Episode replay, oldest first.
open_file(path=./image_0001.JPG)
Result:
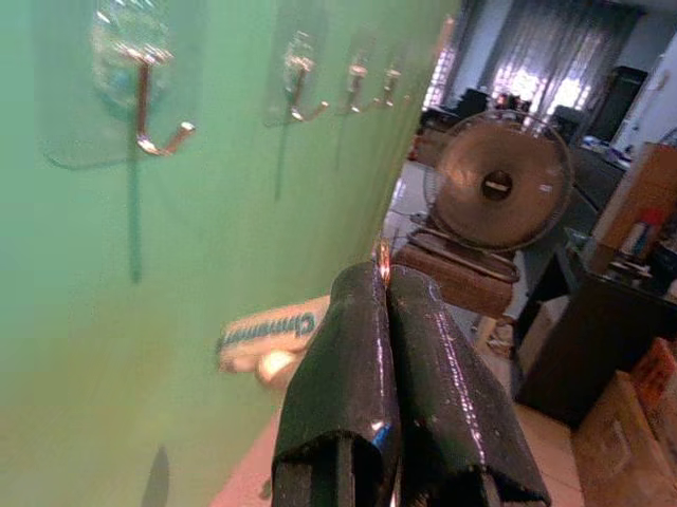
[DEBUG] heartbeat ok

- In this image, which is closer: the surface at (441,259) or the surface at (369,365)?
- The surface at (369,365) is closer to the camera.
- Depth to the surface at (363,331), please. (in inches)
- It's about 2.6 inches away.
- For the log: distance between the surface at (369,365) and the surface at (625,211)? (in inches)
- It comes to 53.2 inches.
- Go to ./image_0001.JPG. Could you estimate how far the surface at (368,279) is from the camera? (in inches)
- The depth is 3.4 inches.
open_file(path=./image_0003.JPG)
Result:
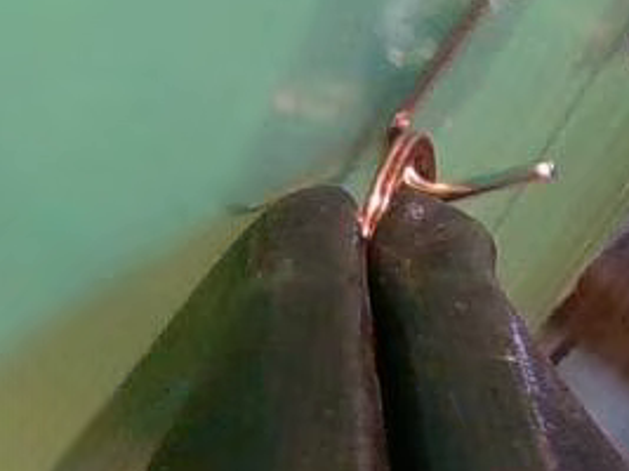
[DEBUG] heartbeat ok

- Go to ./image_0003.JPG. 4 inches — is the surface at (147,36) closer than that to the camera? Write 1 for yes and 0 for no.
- 1
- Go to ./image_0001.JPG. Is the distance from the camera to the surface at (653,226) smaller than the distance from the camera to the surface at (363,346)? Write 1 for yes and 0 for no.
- 0
